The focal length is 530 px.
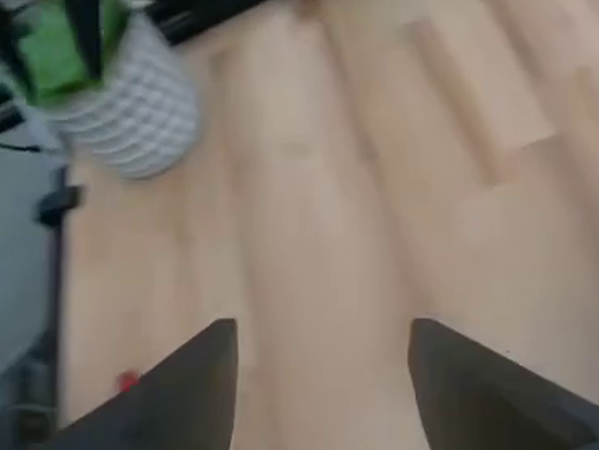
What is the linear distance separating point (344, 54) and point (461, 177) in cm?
19.1

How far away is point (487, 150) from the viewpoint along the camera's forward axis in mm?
427

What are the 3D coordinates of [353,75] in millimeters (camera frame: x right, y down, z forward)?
(51, -144, 516)

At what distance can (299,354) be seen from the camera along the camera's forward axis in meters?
0.403

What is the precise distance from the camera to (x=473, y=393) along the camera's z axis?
0.259ft

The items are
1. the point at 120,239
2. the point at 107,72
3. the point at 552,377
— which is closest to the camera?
the point at 552,377

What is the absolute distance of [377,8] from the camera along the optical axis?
0.545m

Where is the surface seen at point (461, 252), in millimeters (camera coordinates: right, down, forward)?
(120, 21, 395)

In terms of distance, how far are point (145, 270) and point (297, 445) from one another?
0.224 metres

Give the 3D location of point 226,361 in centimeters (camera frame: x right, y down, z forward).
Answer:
(-1.2, 2.3, 8.6)

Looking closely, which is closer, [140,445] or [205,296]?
[140,445]

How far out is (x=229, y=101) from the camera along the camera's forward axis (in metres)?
0.562

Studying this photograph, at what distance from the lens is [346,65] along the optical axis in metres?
0.525

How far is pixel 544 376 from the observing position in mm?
338

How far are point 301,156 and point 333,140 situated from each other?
0.109 ft

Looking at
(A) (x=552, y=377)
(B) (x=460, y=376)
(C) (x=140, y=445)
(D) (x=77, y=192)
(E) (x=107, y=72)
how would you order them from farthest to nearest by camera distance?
1. (D) (x=77, y=192)
2. (E) (x=107, y=72)
3. (A) (x=552, y=377)
4. (B) (x=460, y=376)
5. (C) (x=140, y=445)

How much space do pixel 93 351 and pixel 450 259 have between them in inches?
12.86

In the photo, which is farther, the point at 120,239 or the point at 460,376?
the point at 120,239

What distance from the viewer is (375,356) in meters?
0.382

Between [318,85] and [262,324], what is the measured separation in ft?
0.804

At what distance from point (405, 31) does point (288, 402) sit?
1.181 feet

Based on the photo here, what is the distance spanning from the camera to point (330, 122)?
499 millimetres

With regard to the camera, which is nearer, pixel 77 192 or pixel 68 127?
pixel 68 127
